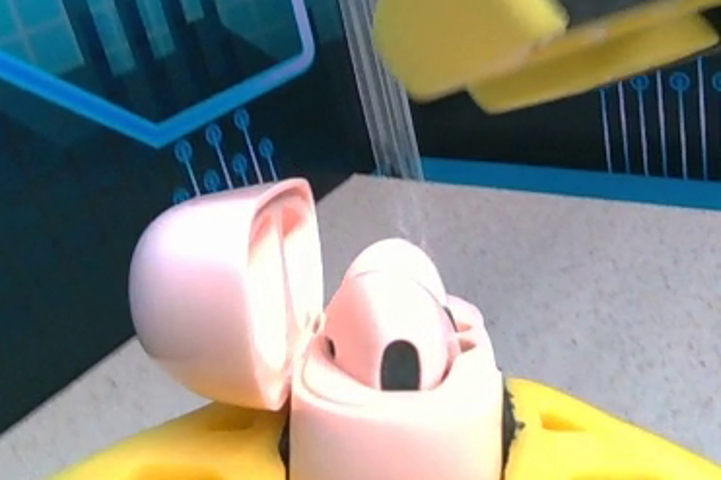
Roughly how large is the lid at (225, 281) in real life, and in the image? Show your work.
True size ≈ 2.1 cm
Opposite edges: (225, 193), (225, 401)
Size in the image = 401 - 193 = 208 px
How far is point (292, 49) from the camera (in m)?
0.775
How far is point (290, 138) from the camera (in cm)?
77.9
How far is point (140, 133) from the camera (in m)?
0.639
